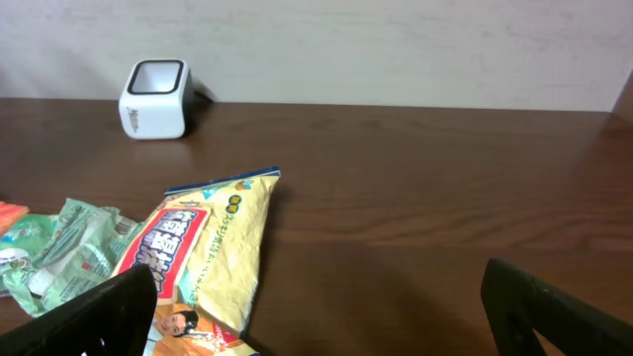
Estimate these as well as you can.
Operator: Which one is farther, camera-wise: the surface at (130, 175) or the surface at (55, 105)?
Robot: The surface at (55, 105).
